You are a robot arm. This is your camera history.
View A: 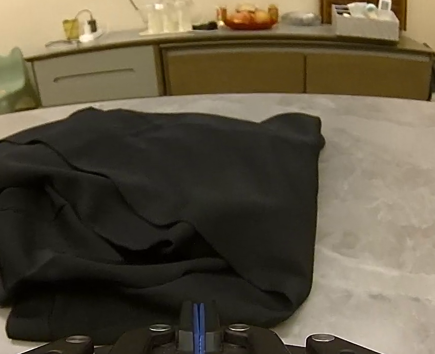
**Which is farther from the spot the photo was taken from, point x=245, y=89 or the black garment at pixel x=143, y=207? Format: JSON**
{"result": "point x=245, y=89"}

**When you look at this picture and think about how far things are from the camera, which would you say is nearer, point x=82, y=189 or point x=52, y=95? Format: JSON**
{"result": "point x=82, y=189"}

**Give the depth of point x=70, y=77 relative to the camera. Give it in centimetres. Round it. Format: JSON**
{"result_cm": 158}

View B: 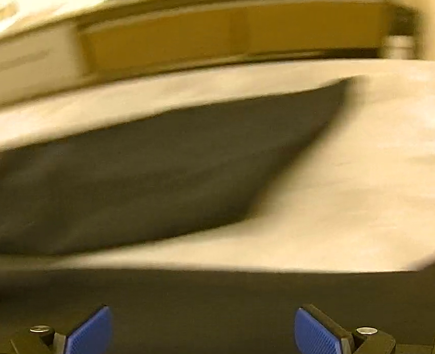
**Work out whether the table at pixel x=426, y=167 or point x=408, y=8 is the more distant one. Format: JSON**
{"result": "point x=408, y=8"}

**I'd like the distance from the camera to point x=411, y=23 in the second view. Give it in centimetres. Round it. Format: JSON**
{"result_cm": 140}

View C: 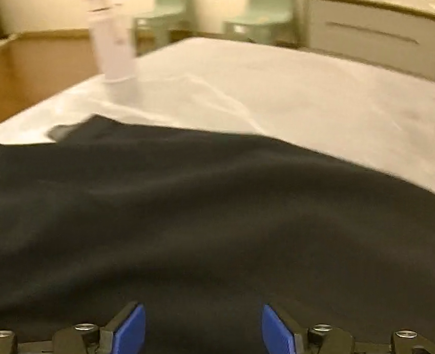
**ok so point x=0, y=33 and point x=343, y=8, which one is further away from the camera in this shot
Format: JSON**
{"result": "point x=0, y=33"}

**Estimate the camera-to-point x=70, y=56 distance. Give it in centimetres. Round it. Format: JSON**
{"result_cm": 275}

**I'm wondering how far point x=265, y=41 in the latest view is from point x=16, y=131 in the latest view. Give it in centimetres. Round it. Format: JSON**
{"result_cm": 144}

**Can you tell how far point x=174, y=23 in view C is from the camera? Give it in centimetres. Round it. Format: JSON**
{"result_cm": 227}

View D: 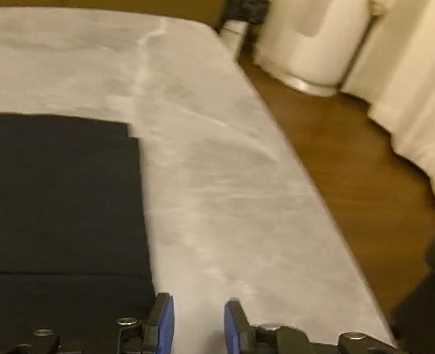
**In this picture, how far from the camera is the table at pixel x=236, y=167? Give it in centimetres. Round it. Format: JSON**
{"result_cm": 26}

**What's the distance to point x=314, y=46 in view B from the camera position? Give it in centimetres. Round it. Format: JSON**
{"result_cm": 129}

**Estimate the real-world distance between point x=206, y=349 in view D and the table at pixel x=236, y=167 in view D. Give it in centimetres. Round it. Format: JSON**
{"result_cm": 14}

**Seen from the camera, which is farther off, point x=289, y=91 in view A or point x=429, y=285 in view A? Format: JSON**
{"result": "point x=289, y=91 in view A"}

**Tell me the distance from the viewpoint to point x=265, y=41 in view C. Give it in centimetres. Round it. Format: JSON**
{"result_cm": 171}

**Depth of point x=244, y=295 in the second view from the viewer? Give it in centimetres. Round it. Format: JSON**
{"result_cm": 21}

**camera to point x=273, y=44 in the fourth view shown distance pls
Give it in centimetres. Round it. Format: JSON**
{"result_cm": 148}

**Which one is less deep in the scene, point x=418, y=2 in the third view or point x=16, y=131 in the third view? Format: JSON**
{"result": "point x=16, y=131 in the third view"}

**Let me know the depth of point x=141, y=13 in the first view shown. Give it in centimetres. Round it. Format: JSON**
{"result_cm": 172}

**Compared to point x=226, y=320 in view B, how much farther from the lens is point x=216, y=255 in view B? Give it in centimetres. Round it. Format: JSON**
{"result_cm": 4}

